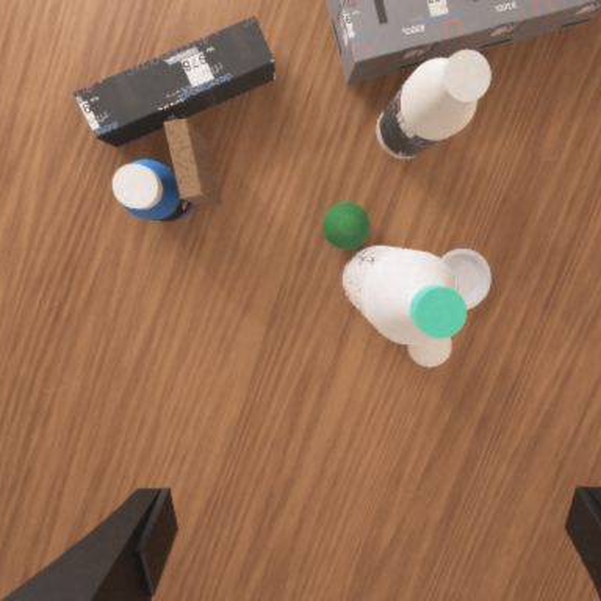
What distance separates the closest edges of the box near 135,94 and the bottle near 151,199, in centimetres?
3.3 cm
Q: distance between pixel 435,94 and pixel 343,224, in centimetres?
13.1 cm
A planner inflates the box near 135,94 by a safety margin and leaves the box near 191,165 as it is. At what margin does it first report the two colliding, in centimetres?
2.5 cm
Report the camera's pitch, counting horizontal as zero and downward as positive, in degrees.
81 degrees
